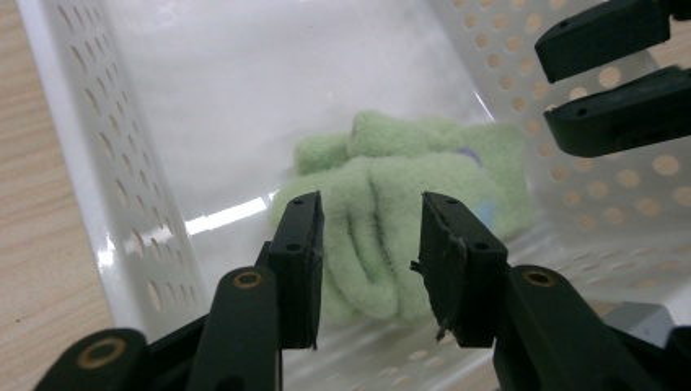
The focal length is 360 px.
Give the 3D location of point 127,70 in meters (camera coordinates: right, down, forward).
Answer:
(-0.110, -0.063, 0.177)

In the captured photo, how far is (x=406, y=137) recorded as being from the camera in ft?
0.514

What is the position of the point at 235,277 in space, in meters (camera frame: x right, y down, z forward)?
(-0.021, 0.016, 0.069)

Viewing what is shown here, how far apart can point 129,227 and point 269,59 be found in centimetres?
13.3

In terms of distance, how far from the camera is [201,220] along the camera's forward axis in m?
0.167

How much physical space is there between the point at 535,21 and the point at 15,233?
260 millimetres

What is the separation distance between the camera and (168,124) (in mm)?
175

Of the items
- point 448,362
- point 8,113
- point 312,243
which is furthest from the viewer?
point 8,113

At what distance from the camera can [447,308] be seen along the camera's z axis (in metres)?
0.079

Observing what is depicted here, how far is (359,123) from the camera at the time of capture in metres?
0.152

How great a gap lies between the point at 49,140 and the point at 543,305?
0.202 meters

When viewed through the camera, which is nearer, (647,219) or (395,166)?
(395,166)

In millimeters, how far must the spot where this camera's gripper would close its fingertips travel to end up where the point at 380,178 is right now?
21

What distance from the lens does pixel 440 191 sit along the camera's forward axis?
0.135 metres

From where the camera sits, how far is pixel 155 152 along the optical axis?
0.557ft

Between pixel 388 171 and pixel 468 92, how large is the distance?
0.419 ft

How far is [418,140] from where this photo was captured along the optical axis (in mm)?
159

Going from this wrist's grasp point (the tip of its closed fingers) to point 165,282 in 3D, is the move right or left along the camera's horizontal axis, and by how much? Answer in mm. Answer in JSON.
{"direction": "left", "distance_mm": 59}

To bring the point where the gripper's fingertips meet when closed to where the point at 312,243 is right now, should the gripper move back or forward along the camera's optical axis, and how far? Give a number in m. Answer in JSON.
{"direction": "back", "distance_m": 0.034}

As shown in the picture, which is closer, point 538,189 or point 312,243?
point 312,243

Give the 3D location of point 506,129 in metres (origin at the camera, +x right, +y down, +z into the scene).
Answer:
(0.079, -0.033, 0.173)

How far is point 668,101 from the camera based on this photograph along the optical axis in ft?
0.335

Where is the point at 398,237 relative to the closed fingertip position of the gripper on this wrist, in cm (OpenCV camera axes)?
(1.0, 0.8, 2.0)

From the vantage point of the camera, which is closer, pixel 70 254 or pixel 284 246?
pixel 284 246

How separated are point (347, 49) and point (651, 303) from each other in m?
0.187

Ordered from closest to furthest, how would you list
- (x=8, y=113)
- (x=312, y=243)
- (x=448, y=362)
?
(x=312, y=243), (x=448, y=362), (x=8, y=113)

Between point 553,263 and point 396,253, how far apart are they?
0.384 feet
